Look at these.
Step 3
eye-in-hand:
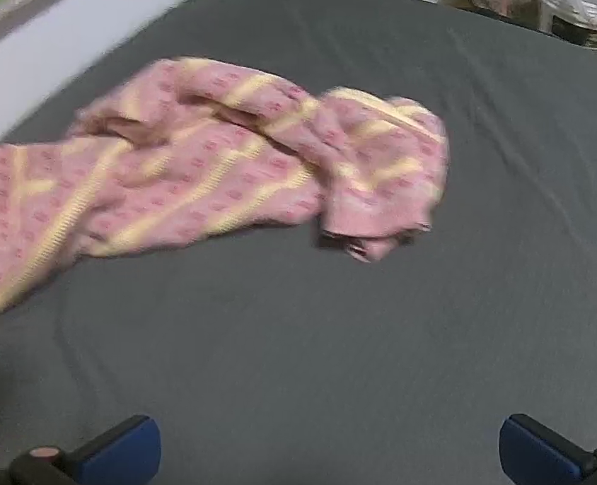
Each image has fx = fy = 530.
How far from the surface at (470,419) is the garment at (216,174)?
Estimated: 27.3cm.
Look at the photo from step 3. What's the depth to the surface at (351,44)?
Approximately 58.2cm.
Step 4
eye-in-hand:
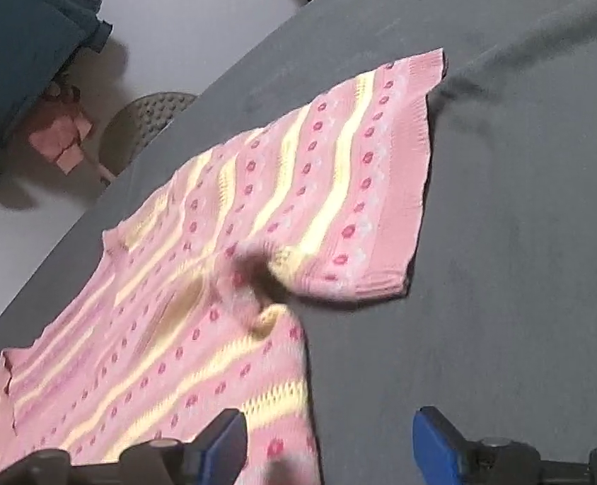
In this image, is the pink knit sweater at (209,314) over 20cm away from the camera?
Yes
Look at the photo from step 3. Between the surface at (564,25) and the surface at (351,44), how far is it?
About 87.3cm apart.
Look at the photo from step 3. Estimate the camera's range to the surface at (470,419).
Close to 29.5cm.
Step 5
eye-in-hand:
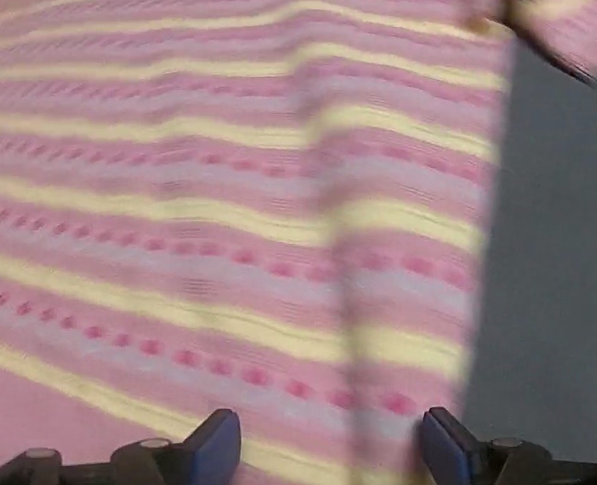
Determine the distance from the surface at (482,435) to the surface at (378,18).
approx 24.2cm
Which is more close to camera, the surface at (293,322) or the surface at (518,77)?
The surface at (293,322), by the look of it.
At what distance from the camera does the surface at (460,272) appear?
21.0cm.
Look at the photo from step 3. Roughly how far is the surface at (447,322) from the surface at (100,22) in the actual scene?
Close to 58.7cm.
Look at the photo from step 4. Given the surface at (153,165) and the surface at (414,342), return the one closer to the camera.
Pretty sure it's the surface at (414,342).
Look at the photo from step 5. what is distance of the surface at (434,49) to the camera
About 27.7cm from the camera.
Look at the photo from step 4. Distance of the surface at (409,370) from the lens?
About 17.6cm from the camera.
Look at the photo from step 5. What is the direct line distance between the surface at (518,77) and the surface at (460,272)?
13.4cm
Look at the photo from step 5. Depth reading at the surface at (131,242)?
It's 25.4cm away.
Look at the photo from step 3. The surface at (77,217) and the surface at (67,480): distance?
Just about 35.0cm.
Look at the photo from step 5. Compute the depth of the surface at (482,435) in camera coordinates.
I'd say 17.8cm.
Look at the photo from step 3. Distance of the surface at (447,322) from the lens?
Depth: 34.3cm.
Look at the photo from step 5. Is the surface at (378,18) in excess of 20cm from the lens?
Yes
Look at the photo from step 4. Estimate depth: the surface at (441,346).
17.3cm from the camera.
